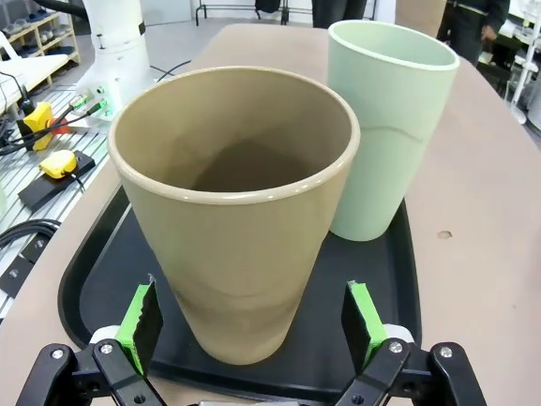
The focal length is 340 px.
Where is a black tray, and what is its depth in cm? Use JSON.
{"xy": [396, 261], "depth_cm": 25.1}
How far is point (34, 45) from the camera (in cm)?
256.7
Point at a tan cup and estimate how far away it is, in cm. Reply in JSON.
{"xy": [236, 215], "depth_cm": 8.7}
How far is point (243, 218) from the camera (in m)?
0.088
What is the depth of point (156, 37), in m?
3.316
